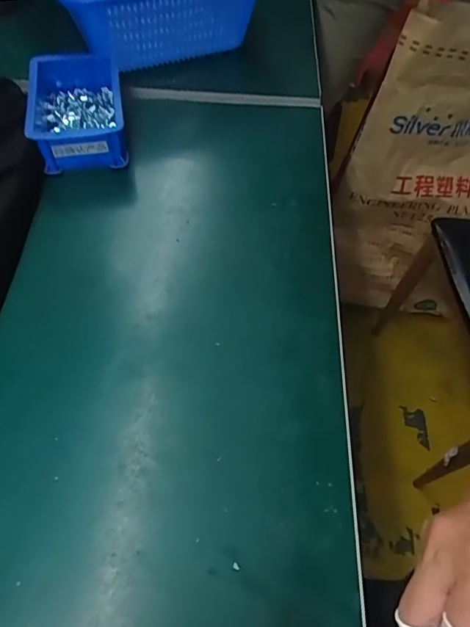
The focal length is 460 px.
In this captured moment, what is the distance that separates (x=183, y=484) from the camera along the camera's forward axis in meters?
0.338

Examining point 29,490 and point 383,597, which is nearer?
point 29,490

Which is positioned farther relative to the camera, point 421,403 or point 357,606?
point 421,403

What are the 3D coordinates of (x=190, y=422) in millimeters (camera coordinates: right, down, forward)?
(-35, 86, 366)

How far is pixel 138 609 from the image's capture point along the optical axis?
29.7cm

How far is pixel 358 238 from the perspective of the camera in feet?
4.200

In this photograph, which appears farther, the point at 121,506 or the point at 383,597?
the point at 383,597

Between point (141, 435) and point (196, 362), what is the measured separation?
7.6 centimetres

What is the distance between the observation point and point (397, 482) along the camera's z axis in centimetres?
119.0

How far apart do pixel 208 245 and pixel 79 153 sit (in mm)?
181

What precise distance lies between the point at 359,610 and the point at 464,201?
3.487ft

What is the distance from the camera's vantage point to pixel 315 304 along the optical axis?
43.1 cm

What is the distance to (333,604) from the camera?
30.0cm

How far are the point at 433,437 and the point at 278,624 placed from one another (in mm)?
1267

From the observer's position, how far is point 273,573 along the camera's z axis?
0.311 m

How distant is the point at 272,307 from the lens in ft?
1.395

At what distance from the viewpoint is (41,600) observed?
0.978 ft

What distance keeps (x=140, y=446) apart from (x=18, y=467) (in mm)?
89

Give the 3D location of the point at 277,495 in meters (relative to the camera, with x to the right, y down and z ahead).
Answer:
(0.031, 0.133, 0.339)

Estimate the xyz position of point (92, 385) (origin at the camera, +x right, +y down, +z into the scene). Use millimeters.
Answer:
(-117, 59, 381)

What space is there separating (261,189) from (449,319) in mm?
1091

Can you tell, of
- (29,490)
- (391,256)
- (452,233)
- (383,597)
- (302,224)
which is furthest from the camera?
(391,256)

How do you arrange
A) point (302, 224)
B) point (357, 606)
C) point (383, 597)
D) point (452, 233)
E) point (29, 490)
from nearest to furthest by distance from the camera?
point (357, 606), point (29, 490), point (383, 597), point (302, 224), point (452, 233)
